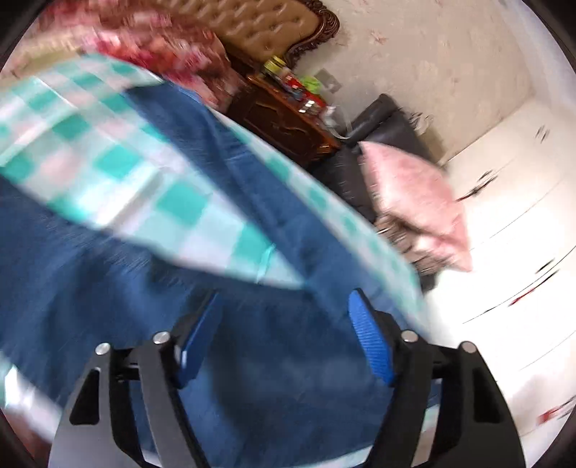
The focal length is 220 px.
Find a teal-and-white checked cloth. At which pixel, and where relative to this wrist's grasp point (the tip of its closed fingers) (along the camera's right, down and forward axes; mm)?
(119, 169), offset (-215, -122, 86)

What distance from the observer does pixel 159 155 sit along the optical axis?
271 mm

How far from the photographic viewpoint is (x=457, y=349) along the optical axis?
0.201 ft

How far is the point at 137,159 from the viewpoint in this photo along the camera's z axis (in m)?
0.243

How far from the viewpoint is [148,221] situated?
21.9 cm

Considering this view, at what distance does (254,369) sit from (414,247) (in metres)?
0.987

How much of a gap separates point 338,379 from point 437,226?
33.30 inches

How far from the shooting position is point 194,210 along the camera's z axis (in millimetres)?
271

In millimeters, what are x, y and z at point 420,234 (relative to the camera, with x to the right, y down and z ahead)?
(640, -13, 938)

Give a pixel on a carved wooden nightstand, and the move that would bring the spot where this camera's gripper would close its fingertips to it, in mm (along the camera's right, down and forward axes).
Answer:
(288, 118), offset (7, -604, 828)

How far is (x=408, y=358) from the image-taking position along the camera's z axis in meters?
0.063

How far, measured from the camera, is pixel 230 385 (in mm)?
180

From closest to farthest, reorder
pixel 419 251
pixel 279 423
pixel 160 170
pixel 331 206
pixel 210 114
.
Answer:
pixel 279 423, pixel 160 170, pixel 210 114, pixel 331 206, pixel 419 251

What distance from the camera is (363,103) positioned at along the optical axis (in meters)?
1.225

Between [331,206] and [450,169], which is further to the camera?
[450,169]

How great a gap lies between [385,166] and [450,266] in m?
0.790

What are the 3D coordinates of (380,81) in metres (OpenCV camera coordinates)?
(0.606, -1.013, 1.094)

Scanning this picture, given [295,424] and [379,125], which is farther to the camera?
[379,125]

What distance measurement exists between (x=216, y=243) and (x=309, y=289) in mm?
154
